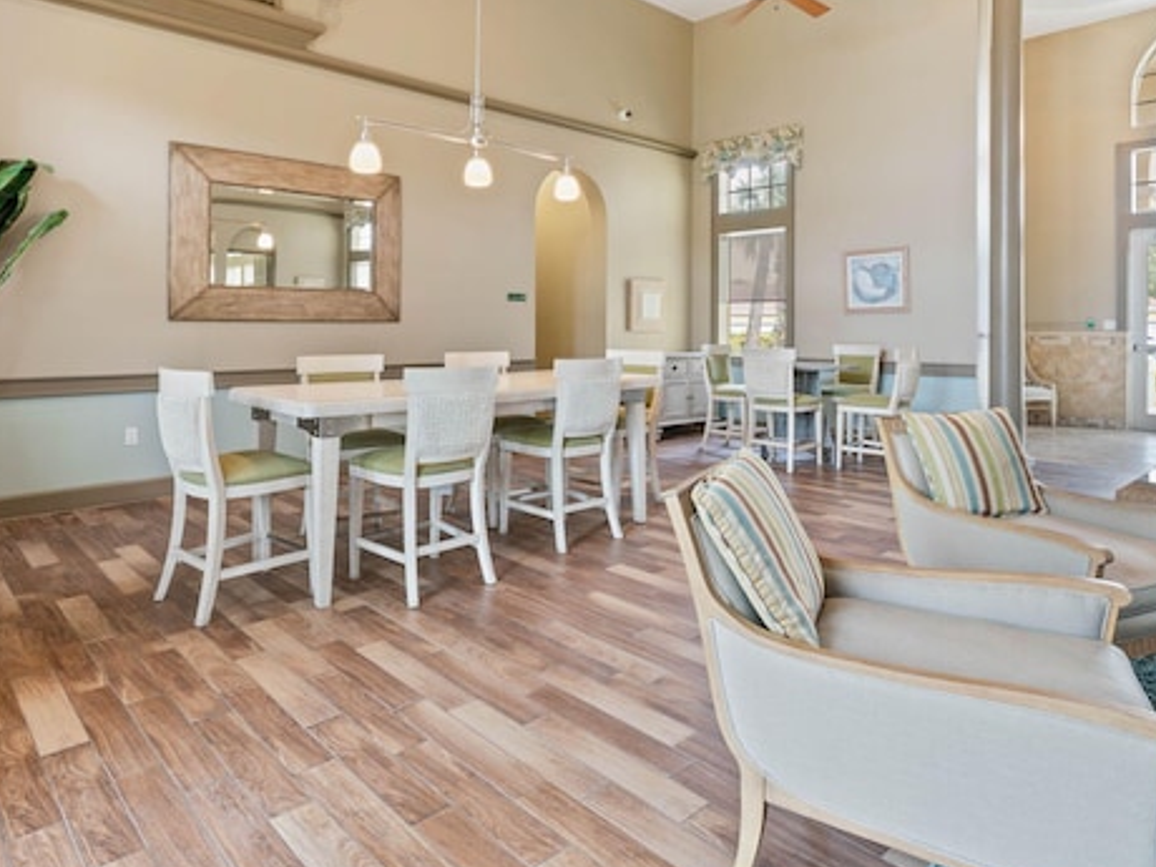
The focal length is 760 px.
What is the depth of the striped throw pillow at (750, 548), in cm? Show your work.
Opposite edges: (716, 465), (818, 646)
Real size ≈ 41.5 cm
Apparent size = √((818 - 716)² + (646 - 465)²) = 208 px
Distance from the camera = focal length · real size / apparent size = 760 · 41.5 / 208 = 151.6 cm
